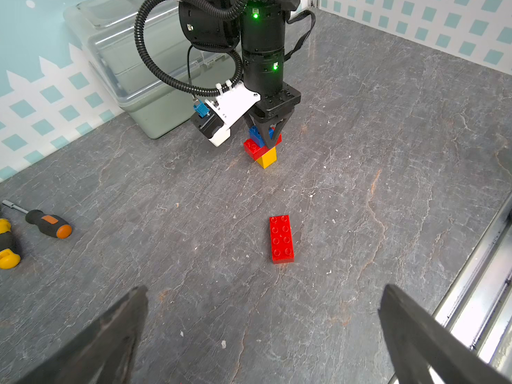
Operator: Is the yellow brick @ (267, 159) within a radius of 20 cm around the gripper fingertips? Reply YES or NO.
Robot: NO
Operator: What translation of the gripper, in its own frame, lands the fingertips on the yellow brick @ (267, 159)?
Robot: right: 1.1 cm, down: 9.1 cm and forward: 33.1 cm
